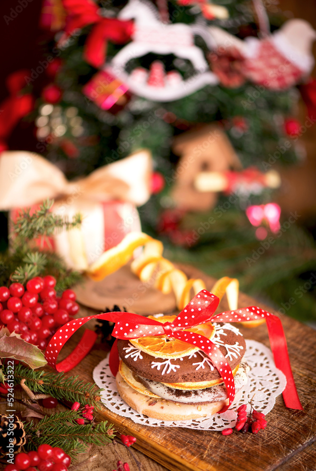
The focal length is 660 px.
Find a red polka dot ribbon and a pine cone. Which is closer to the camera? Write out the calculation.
Red polka dot ribbon: at (181, 333), depth ≈ 42.4 cm
Pine cone: at (107, 326), depth ≈ 49.3 cm
Compare the depths: 42.4 < 49.3
Closer to the camera: red polka dot ribbon
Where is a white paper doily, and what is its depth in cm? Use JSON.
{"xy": [256, 385], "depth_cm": 45.4}
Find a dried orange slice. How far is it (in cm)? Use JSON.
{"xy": [170, 343], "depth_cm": 43.8}
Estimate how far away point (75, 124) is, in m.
0.701
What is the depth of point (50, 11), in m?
0.609
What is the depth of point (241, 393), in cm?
44.4
